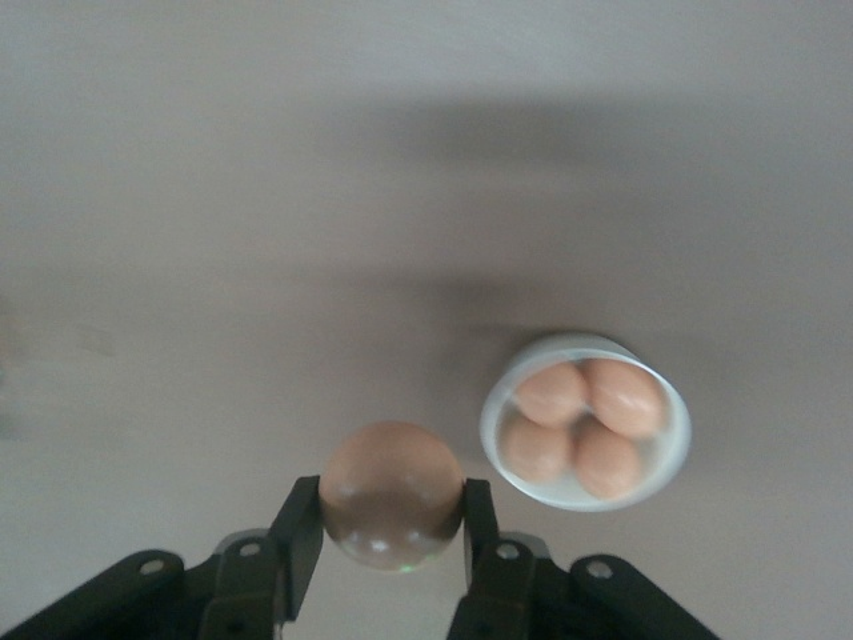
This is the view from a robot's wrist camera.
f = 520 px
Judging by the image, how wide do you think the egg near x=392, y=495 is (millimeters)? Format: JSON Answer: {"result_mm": 40}
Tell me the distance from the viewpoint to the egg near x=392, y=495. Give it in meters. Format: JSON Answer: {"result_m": 0.137}
